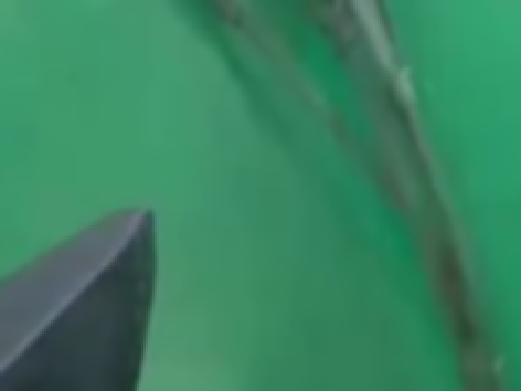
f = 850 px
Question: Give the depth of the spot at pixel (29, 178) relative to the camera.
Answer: ~17.0cm.

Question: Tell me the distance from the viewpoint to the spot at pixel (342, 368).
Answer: ~14.3cm.

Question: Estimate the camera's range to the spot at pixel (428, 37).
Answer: ~16.7cm.

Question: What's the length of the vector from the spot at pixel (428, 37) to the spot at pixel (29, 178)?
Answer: ~8.4cm.

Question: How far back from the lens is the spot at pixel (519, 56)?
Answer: ~16.2cm.

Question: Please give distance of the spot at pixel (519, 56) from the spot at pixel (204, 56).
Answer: ~6.4cm.

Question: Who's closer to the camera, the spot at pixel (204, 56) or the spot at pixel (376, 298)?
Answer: The spot at pixel (376, 298).

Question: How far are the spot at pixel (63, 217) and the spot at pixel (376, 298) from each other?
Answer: ~6.1cm.

